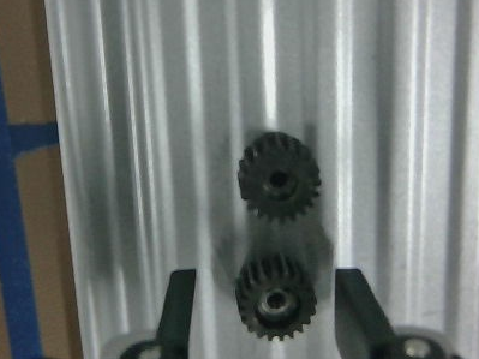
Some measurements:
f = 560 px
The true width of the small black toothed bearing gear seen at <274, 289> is 21 mm.
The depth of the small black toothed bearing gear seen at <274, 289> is 155 mm.
